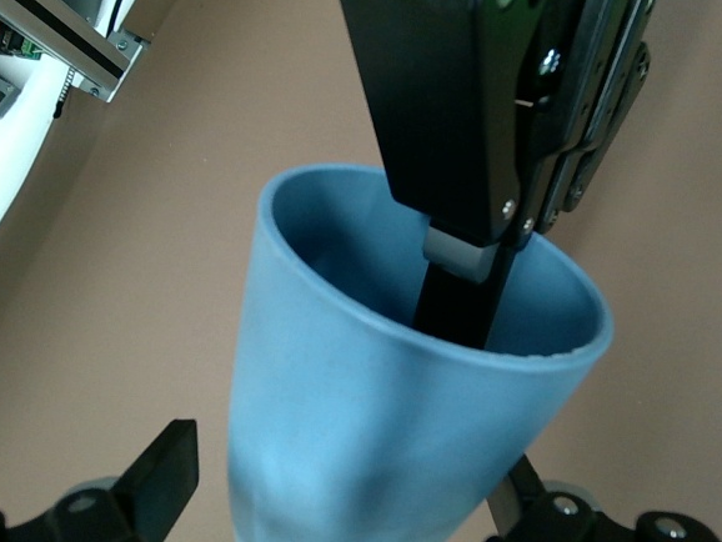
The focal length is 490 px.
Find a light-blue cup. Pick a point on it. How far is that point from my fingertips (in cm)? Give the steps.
Where the fingertips would meet: at (342, 430), depth ≈ 16.4 cm
Light-blue cup: at (375, 428), depth ≈ 11.3 cm
Ahead = object depth - fingertip depth = 11.3 - 16.4 = -5.1 cm
Right of the fingertips ≈ 1.1 cm
Down from the fingertips ≈ -2.0 cm
Distance = sqrt(ahead^2 + right^2 + down^2) = sqrt((-5.1)^2 + 1.1^2 + (-2.0)^2) = 5.6 cm
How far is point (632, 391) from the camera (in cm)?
41.8
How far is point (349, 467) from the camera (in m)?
0.120
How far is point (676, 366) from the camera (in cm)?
41.4
